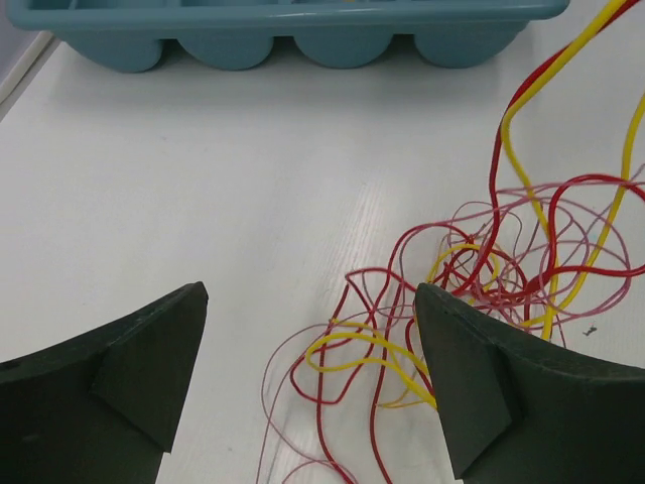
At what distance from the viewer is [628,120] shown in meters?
0.388

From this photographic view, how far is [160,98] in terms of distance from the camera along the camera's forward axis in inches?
17.16

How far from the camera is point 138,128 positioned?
1.383 feet

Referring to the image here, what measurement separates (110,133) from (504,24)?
1.343 ft

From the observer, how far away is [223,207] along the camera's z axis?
0.379m

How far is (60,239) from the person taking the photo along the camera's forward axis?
1.235 ft

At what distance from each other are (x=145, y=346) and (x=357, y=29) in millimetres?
364

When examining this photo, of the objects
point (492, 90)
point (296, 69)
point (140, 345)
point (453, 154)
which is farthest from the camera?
point (296, 69)

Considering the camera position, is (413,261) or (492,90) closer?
(413,261)

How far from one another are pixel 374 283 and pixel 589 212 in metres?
0.207

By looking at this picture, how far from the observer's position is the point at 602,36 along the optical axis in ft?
1.413

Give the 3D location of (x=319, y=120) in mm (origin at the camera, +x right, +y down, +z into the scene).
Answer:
(-6, -133, 411)

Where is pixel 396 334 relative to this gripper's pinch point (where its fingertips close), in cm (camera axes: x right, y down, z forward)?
(6.4, 5.5, 17.4)

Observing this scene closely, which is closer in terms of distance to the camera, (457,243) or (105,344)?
(105,344)

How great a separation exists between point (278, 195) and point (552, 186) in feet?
0.833

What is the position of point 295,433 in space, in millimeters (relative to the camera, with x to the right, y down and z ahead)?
(-23, 142, 300)

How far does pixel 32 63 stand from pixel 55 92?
2.54 inches

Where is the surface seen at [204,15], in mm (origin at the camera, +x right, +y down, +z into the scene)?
(-109, -208, 350)

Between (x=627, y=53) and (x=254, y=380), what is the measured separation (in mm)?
505

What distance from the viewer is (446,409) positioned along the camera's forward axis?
11.5 centimetres

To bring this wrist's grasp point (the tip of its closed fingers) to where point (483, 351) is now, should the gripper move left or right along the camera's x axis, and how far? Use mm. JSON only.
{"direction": "right", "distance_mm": 41}

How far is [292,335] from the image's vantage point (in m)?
0.328

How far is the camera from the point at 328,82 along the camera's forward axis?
1.409 feet

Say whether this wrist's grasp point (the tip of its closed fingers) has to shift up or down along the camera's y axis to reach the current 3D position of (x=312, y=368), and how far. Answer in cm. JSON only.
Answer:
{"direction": "down", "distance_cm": 8.1}

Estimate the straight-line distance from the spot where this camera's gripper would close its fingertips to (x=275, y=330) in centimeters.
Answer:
19.2

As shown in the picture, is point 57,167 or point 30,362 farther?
point 57,167

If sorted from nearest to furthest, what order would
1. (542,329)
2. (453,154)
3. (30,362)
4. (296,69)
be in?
(30,362), (542,329), (453,154), (296,69)
